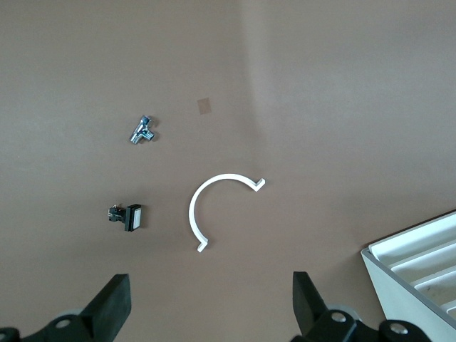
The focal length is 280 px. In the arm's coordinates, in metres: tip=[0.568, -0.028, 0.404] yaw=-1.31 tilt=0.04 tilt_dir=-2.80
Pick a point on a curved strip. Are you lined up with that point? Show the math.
Curved strip: at (229, 176)
Spot straight below the gripper: (224, 178)
Error right in the picture ~ 0.009 m
Error up in the picture ~ 0.005 m
Picture right, in the arm's axes = (cos(yaw), sin(yaw)) = (cos(-1.31), sin(-1.31)) = (0.258, -0.966)
Picture up, in the arm's axes = (-sin(yaw), cos(yaw)) = (0.966, 0.258)
Move = error right * picture right + error up * picture up = 0.009 * (0.258, -0.966) + 0.005 * (0.966, 0.258) = (0.007, -0.007) m
Goal = tip + move = (0.568, -0.028) + (0.007, -0.007) = (0.575, -0.035) m
Length of the move = sqrt(0.007**2 + (-0.007)**2) = 0.010 m
Lined up (within 0.02 m)? 0.010 < 0.02, so yes
